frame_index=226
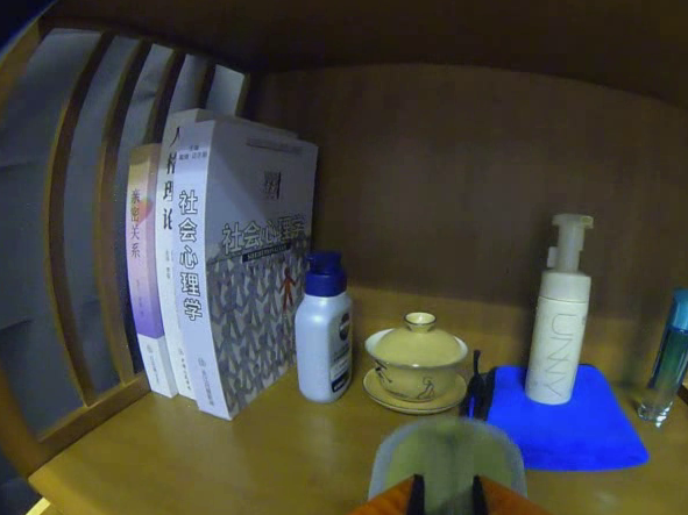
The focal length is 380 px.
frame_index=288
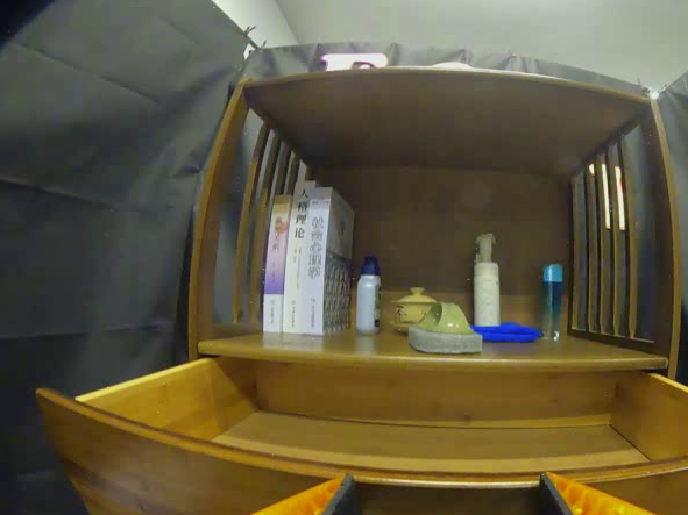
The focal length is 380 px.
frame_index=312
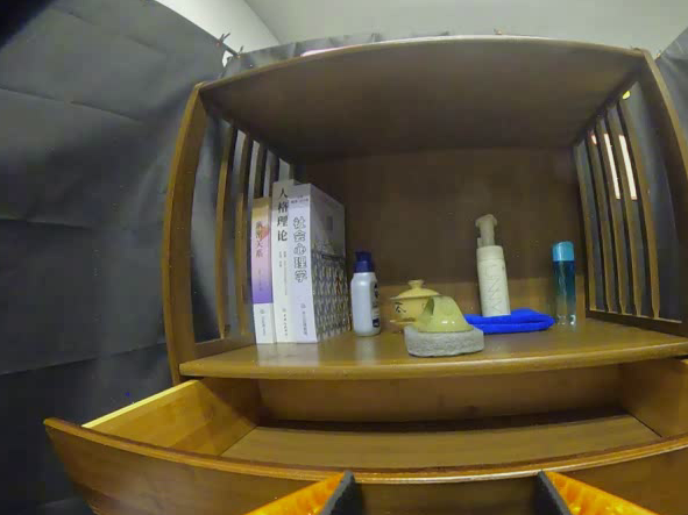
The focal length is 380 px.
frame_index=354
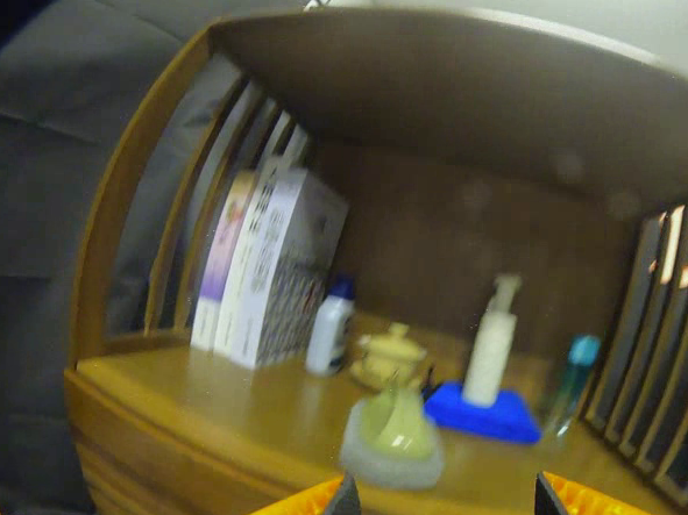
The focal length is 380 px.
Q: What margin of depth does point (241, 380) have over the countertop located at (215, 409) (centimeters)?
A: 7.6 cm
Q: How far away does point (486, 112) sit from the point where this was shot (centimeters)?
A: 35.5 cm
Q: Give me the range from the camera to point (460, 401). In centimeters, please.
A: 36.5 cm
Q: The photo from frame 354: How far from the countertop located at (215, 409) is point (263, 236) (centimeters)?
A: 21.1 cm
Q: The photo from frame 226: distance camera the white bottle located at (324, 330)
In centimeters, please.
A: 28.1 cm
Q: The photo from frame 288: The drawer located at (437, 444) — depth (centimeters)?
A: 35.8 cm
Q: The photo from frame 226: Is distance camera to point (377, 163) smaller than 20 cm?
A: no
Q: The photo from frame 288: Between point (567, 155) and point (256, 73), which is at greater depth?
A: point (256, 73)
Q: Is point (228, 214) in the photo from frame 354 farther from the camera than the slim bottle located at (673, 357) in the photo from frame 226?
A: yes
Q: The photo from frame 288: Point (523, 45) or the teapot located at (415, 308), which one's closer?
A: the teapot located at (415, 308)
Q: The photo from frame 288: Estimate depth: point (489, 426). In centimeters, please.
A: 39.7 cm
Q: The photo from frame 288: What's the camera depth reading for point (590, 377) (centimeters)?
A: 36.8 cm
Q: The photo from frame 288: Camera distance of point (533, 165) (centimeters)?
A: 63.0 cm
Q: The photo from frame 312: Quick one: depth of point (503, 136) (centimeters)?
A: 58.0 cm
